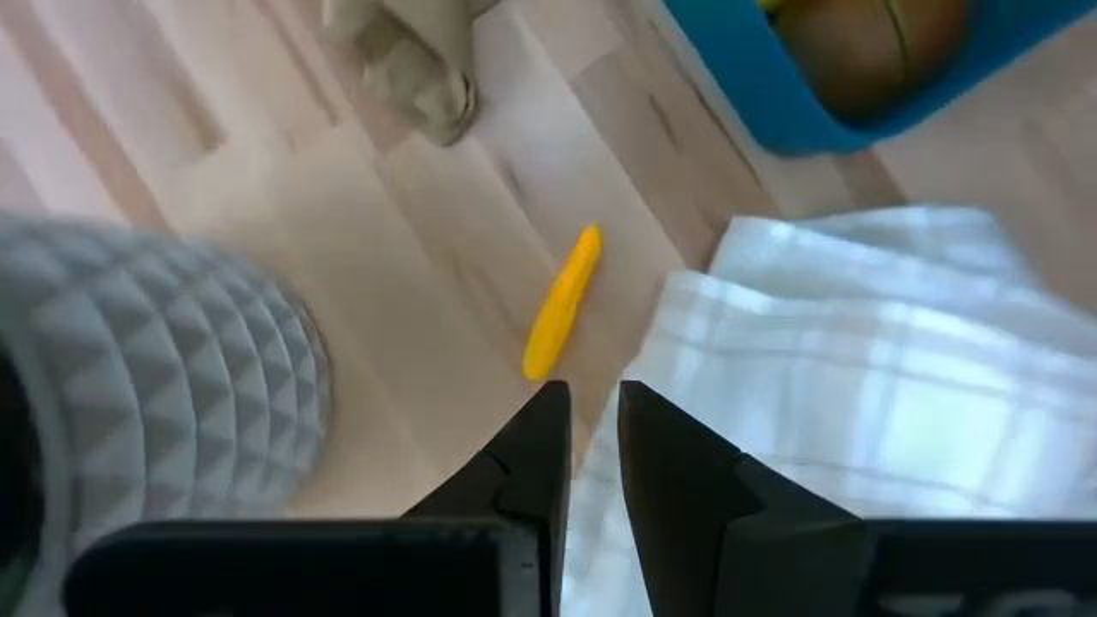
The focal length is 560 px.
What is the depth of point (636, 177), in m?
0.230
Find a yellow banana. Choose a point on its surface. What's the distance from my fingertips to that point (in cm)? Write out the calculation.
Where the fingertips would meet: at (603, 410), depth ≈ 11.0 cm
Yellow banana: at (563, 300), depth ≈ 22.0 cm
Ahead = object depth − fingertip depth = 22.0 − 11.0 = 11.0 cm
Right of the fingertips ≈ -0.6 cm
Down from the fingertips ≈ -2.4 cm
Straight-line distance = √(ahead² + right² + down²) = √(11.0² + (-0.6)² + (-2.4)²) = 11.3 cm
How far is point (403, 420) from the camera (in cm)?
23.7
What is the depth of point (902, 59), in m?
0.177
